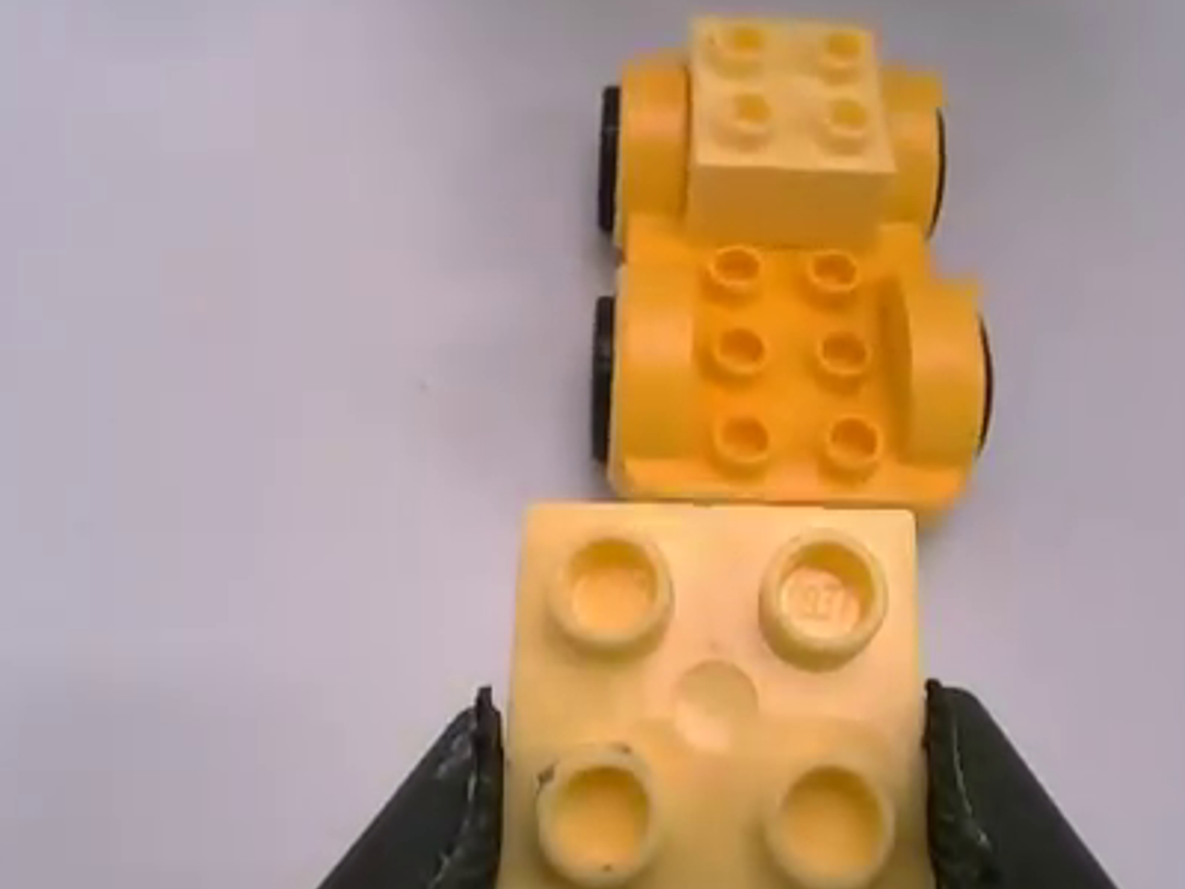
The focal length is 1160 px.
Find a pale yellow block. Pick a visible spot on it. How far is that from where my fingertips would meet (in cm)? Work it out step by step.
Where the fingertips would meet: pixel (665, 775), depth: about 9.5 cm
Pale yellow block: pixel (789, 143), depth: about 18.2 cm
Ahead = object depth - fingertip depth = 18.2 - 9.5 = 8.7 cm
Right of the fingertips: about 2.0 cm
Down from the fingertips: about -6.8 cm
Total distance = sqrt(ahead^2 + right^2 + down^2) = sqrt(8.7^2 + 2.0^2 + (-6.8)^2) = 11.2 cm
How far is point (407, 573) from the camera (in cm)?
17.9
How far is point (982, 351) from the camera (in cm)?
17.1
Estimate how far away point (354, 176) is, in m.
0.223
